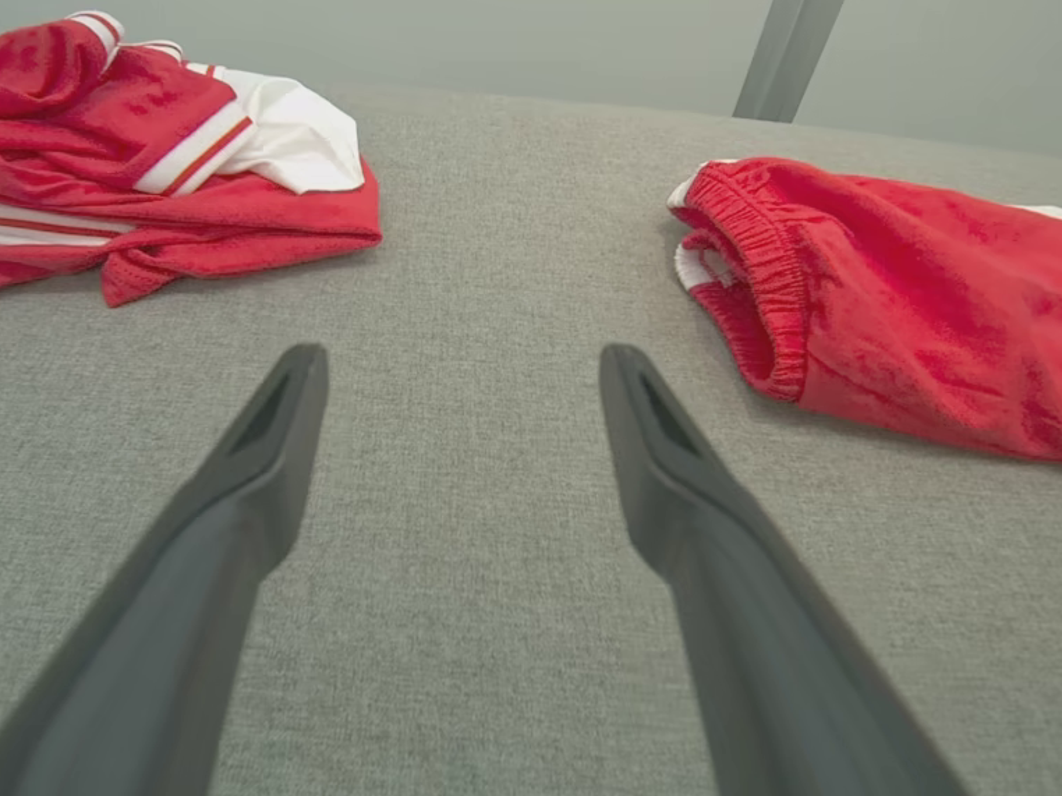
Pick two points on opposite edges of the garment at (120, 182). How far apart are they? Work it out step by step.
Real size ≈ 11.9 cm
Edge pixels: (82, 13), (145, 293)
Apparent size = √((145 - 82)² + (293 - 13)²) = 287 px
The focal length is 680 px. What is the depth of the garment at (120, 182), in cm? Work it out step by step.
Depth = focal length × real size / apparent size = 680 × 11.9 / 287 = 28.2 cm
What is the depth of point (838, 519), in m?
0.223
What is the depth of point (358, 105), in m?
0.432
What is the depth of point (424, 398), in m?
0.247
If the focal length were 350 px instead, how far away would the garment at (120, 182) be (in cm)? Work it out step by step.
Depth = focal length × real size / apparent size = 350 × 11.9 / 287 = 14.5 cm
